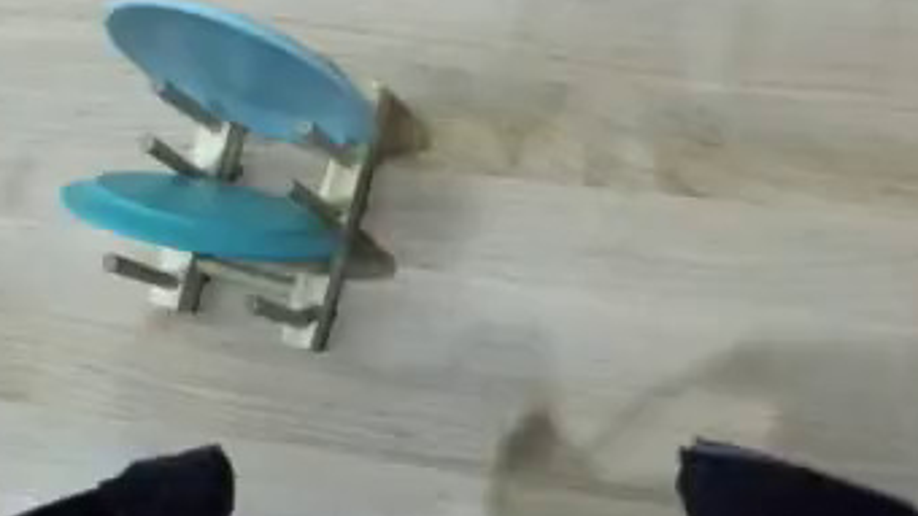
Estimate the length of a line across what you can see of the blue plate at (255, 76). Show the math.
Actual size ≈ 10.9 cm
Edge pixels: (109, 12), (373, 130)
Apparent size = √((373 − 109)² + (130 − 12)²) = 289 px
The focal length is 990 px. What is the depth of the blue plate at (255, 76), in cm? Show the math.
Distance = focal length × actual size / apparent size = 990 × 10.9 / 289 = 37.3 cm
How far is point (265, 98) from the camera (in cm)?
40.7
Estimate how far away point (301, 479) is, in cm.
46.7
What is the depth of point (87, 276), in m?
0.490
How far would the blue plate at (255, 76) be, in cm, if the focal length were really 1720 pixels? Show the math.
Distance = focal length × actual size / apparent size = 1720 × 10.9 / 289 = 64.9 cm
